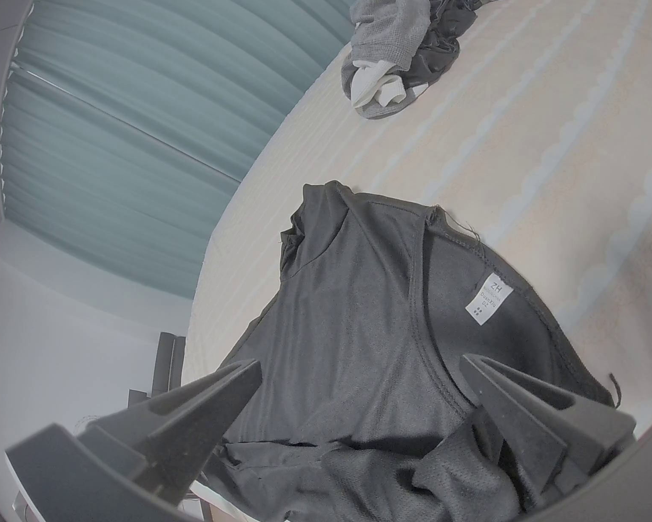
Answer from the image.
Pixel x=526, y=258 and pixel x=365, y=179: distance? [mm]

about 208 millimeters

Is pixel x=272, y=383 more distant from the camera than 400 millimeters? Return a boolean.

false

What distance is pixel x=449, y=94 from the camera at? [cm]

about 20.0 centimeters

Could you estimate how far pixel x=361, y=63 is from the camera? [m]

about 0.241 meters

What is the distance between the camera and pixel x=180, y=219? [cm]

about 172.1 centimeters

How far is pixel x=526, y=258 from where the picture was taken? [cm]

about 10.8 centimeters

